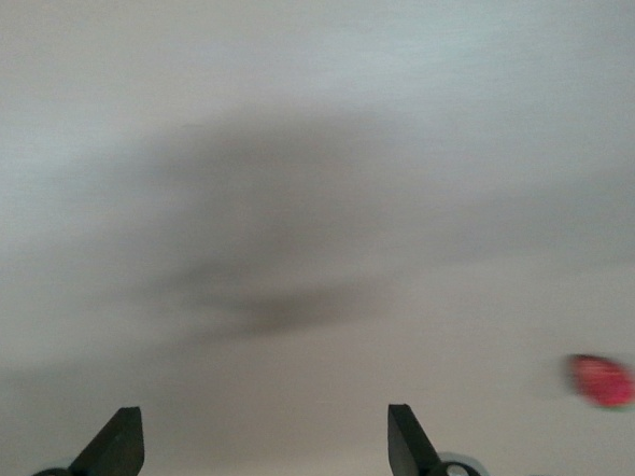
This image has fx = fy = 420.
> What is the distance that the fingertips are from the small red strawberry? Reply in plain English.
The small red strawberry is 23.5 cm away.
